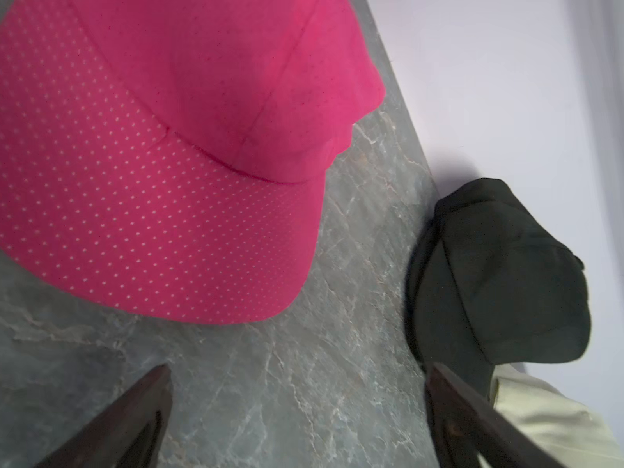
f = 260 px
If the black cap located at [495, 288] were mistakenly moved to exactly where the brim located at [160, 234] is, would it shift to the right or left? Return JSON.
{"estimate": "left"}
If the arm drove the camera straight at either of the brim or the black cap located at [495, 288] at the same speed, which would leave less time to stop before impact? Return JSON.
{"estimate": "the brim"}
If you're looking at the black cap located at [495, 288] in the image and want to look at the brim next, which way do you shift your gaze, left or right? Return JSON.
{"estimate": "left"}
To focus on the brim instead of the black cap located at [495, 288], should a photographer set the lens farther or nearer? Return JSON.
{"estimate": "nearer"}
